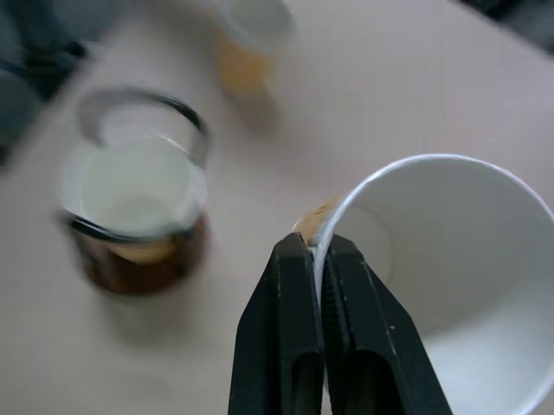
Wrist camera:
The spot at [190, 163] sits 8.3 in from the camera.
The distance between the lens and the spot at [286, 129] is 14.5 in.
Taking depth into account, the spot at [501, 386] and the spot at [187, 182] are 7.0 in apart.
